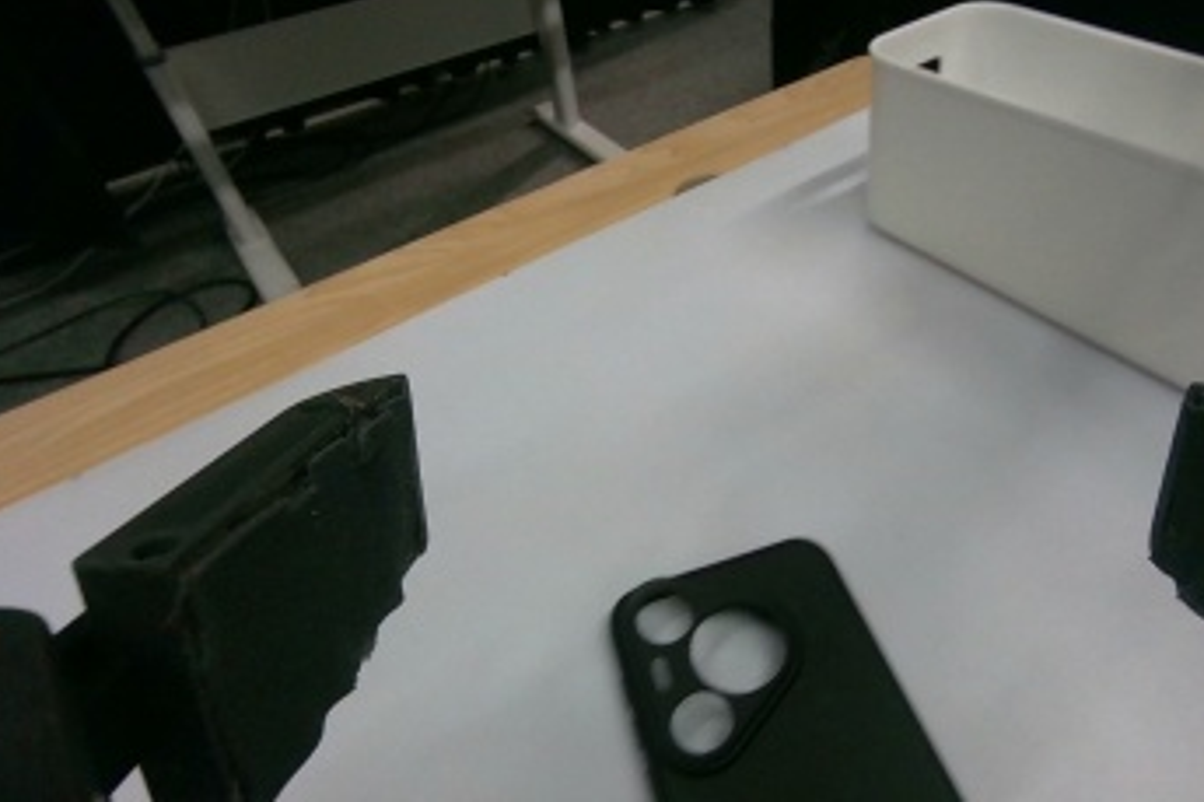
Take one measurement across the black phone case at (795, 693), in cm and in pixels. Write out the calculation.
Real span ≈ 7.4 cm
Opposite edges: (643, 739), (887, 666)
Span in pixels = √((887 - 643)² + (739 - 666)²) = 255 px
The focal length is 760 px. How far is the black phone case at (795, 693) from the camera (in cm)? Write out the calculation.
Depth = focal length × real span / span in pixels = 760 × 7.4 / 255 = 22.1 cm
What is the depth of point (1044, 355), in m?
0.332
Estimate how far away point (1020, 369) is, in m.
0.327
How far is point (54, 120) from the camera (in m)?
1.200
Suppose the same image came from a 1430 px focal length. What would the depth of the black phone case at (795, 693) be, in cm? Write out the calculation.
Depth = focal length × real span / span in pixels = 1430 × 7.4 / 255 = 41.5 cm
